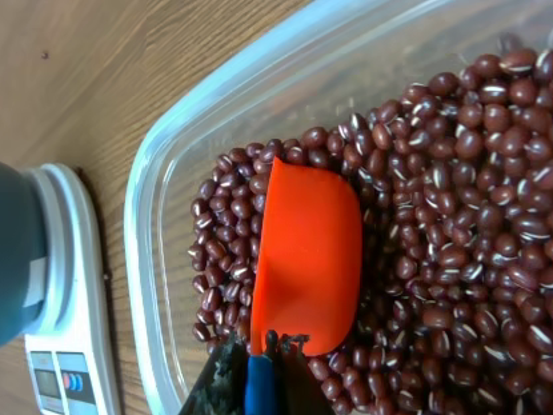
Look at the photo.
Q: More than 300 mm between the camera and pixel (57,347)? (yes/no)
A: yes
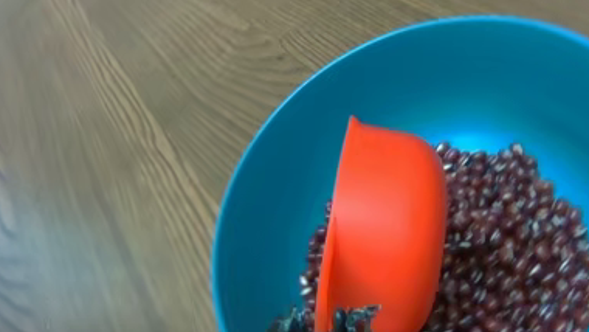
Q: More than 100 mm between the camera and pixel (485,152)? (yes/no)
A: yes
